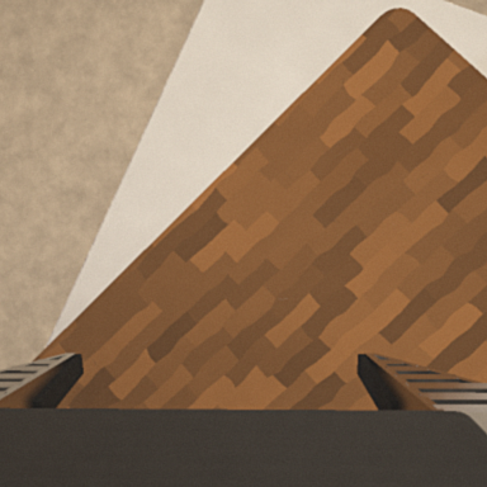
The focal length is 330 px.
To center on the point at <403, 140>, the arm must translate right.
The remaining forward travel before the fingers are even with the point at <403, 140> is 100 mm.
To point straight at the point at <403, 140>, the robot's hand shifts in its camera picture up.
